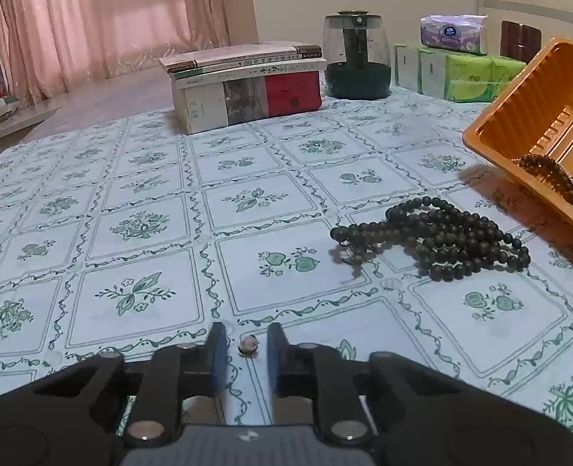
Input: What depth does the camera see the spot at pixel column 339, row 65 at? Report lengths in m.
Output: Around 0.543 m.
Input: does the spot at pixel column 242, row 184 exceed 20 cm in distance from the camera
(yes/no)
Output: yes
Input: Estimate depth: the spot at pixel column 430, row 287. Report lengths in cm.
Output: That's 18.6 cm.
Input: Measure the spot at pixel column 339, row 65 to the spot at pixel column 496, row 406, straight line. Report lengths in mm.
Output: About 584 mm, straight-line.
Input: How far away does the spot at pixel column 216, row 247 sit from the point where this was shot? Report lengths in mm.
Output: Somewhere near 228 mm.
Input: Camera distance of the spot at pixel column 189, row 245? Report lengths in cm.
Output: Close to 23.1 cm.
